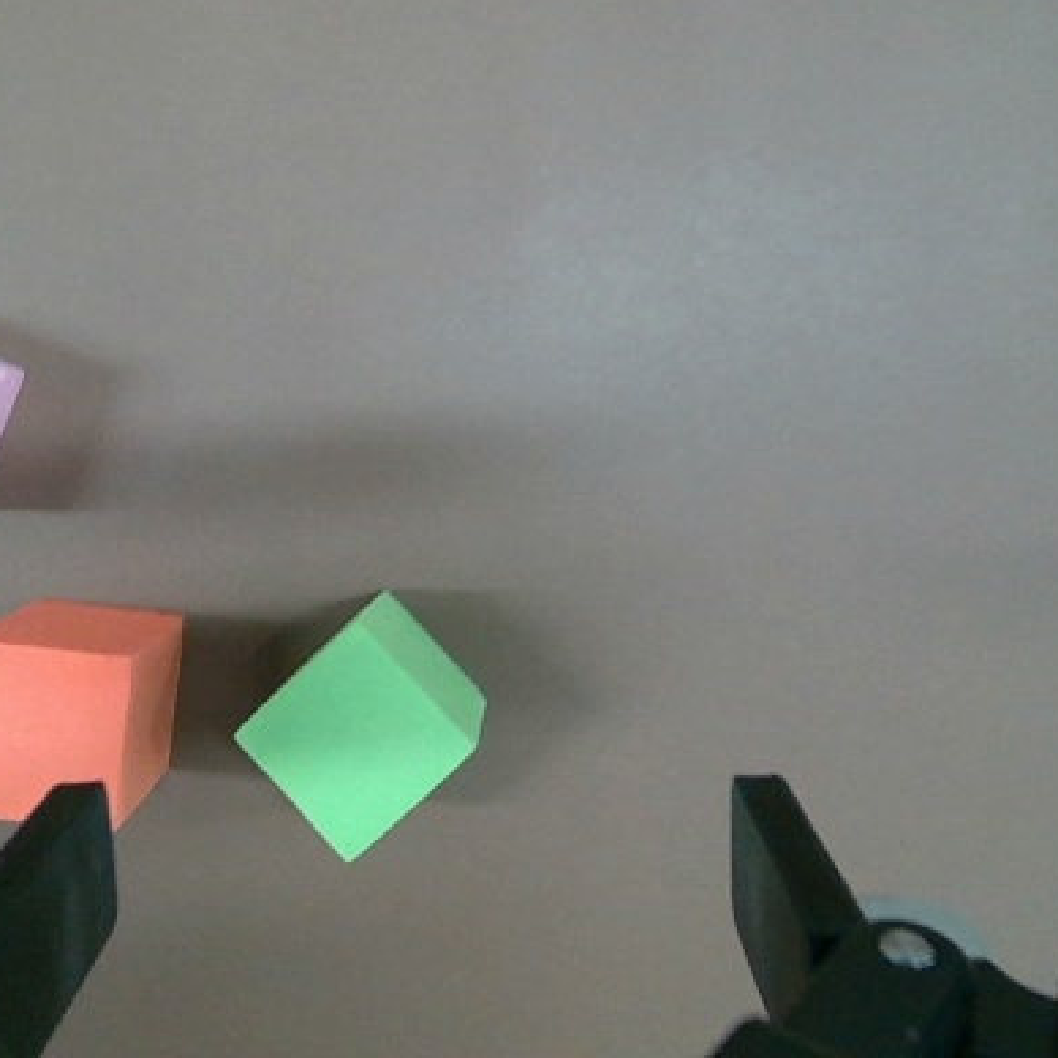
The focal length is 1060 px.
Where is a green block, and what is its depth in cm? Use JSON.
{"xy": [373, 719], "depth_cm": 35.6}
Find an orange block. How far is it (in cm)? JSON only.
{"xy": [66, 689], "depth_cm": 35.6}
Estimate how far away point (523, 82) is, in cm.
40.4
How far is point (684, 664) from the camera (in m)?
0.413
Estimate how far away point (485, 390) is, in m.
0.409
